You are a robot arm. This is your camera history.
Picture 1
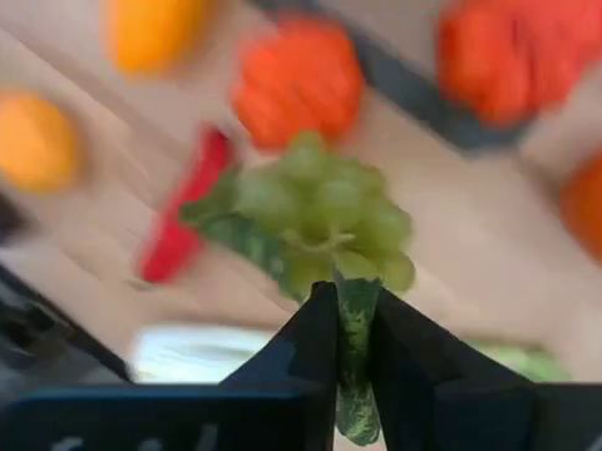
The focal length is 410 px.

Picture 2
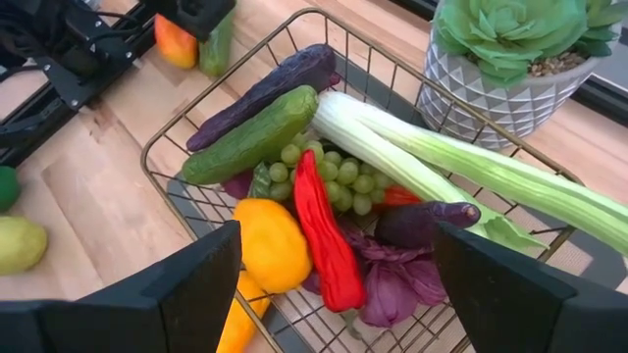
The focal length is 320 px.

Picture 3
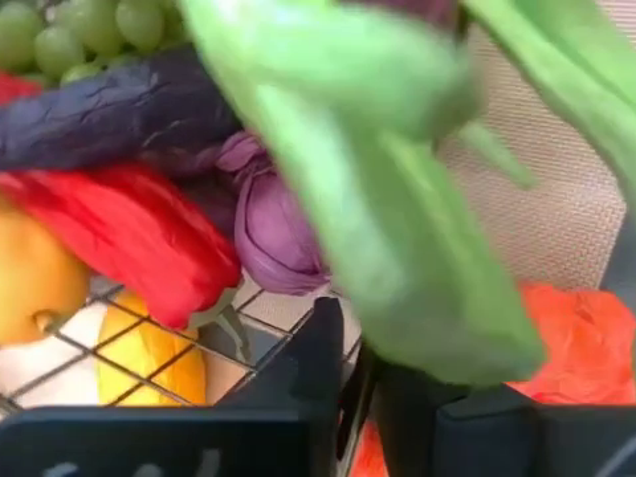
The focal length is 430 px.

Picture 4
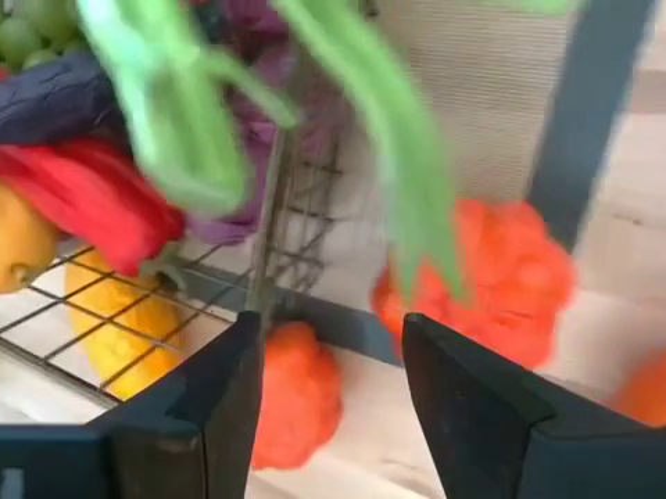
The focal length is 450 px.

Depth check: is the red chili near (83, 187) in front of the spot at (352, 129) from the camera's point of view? Yes
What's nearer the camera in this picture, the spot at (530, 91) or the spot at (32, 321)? The spot at (530, 91)
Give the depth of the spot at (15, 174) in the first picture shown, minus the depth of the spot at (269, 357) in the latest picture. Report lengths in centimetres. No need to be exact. 7 centimetres
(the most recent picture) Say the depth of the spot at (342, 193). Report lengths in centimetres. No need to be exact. 24 centimetres
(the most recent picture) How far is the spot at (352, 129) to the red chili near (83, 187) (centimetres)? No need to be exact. 13 centimetres
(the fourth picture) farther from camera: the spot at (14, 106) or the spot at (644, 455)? The spot at (14, 106)
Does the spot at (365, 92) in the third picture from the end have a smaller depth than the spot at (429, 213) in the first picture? No
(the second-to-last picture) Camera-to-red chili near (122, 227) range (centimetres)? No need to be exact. 13 centimetres
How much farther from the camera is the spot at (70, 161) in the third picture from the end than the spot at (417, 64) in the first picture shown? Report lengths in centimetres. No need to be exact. 22 centimetres
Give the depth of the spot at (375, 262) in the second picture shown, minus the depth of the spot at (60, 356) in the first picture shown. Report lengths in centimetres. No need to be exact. -10 centimetres
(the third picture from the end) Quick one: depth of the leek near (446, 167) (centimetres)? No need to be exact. 23 centimetres
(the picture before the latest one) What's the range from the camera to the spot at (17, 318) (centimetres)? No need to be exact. 14 centimetres
